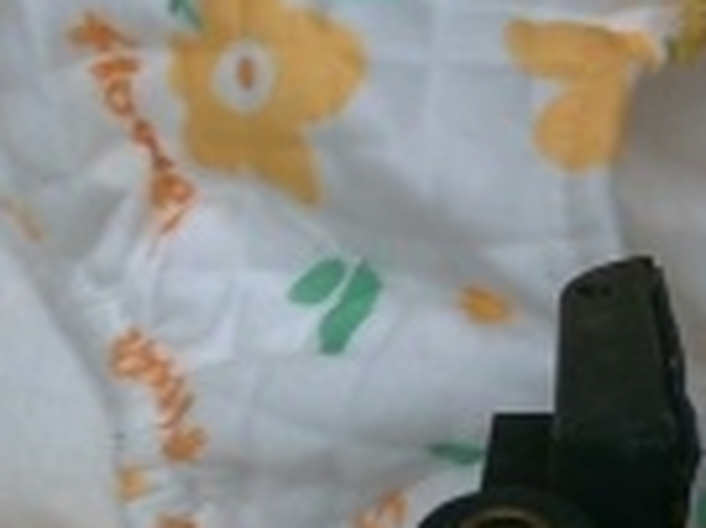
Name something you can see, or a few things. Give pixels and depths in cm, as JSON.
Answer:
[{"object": "garment", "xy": [232, 49], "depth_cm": 13.8}]

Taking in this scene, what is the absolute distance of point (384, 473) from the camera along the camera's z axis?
0.120 meters

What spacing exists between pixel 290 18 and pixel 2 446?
70 millimetres

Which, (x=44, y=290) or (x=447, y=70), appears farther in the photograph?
(x=44, y=290)

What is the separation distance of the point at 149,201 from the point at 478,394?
5.3 cm

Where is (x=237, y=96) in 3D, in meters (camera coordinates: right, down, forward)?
(-0.012, -0.019, 0.138)

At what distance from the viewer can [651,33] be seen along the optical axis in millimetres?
122

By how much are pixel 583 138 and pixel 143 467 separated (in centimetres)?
7.5

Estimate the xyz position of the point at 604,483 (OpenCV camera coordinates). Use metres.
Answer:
(0.016, 0.014, 0.070)

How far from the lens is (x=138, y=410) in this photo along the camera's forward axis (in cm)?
15.0

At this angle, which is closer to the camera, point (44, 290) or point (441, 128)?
point (441, 128)

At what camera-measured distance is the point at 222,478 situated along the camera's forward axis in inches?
5.17

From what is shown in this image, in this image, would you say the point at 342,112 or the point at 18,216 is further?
the point at 18,216

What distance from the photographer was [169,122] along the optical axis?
0.138 meters

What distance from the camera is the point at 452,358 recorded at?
11.0 cm

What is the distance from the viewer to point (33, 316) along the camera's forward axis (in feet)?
0.553

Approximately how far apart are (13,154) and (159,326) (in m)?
0.046

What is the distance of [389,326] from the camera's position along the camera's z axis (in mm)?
115
